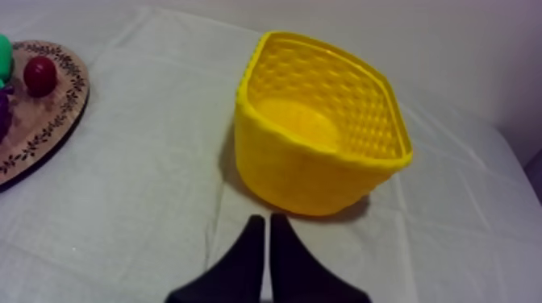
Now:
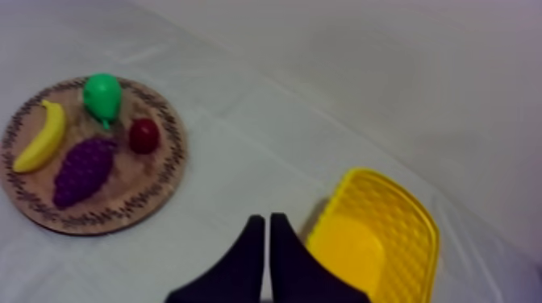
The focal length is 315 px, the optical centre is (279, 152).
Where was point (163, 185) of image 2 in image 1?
[67, 114]
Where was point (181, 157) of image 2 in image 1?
[83, 85]
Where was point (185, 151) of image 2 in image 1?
[86, 80]
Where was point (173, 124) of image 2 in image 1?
[70, 61]
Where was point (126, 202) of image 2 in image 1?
[29, 143]
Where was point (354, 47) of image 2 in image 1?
out of view
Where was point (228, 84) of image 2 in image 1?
[121, 21]
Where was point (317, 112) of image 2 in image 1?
[219, 24]
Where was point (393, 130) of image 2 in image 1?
[303, 20]
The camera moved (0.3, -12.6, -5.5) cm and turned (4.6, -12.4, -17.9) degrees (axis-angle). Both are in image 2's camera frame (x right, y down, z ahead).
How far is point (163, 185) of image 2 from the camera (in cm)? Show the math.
In image 1: (67, 114)
Lens distortion: too large to triangulate
Estimated depth ≈ 40.6 cm
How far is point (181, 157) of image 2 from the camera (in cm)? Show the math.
In image 1: (83, 85)
Lens distortion: too large to triangulate
Estimated depth ≈ 44.7 cm
